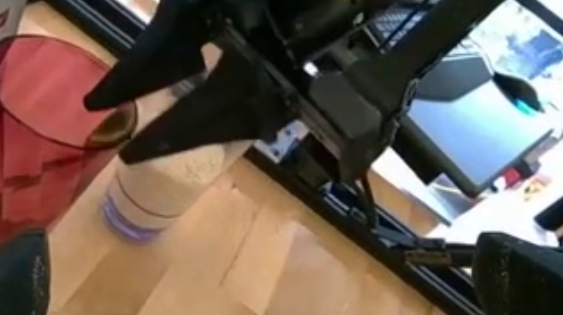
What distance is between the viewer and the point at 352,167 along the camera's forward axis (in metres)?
0.284

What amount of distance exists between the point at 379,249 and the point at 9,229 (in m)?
0.451

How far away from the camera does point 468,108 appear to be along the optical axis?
1.069m

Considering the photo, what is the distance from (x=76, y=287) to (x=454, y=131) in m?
0.686

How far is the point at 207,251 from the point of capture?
52.3cm

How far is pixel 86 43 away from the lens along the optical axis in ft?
2.067

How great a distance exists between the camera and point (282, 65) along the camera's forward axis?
0.291 metres

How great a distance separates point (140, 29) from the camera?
0.691 meters

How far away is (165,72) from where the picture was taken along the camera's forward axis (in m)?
0.309

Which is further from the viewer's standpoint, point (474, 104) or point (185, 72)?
point (474, 104)

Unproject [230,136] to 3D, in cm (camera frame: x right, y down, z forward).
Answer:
(-2.7, -1.0, 29.1)

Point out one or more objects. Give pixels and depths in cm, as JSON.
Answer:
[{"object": "red tumbler", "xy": [27, 147], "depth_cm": 28.1}]

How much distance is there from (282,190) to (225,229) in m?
0.122

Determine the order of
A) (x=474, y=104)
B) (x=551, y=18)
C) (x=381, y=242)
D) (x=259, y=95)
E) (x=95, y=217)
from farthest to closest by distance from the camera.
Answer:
(x=551, y=18) → (x=474, y=104) → (x=381, y=242) → (x=95, y=217) → (x=259, y=95)

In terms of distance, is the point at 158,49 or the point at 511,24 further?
the point at 511,24

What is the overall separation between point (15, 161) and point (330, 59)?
17.2cm

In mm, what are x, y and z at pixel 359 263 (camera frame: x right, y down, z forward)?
(83, 118, 660)

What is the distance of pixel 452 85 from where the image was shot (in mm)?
1032
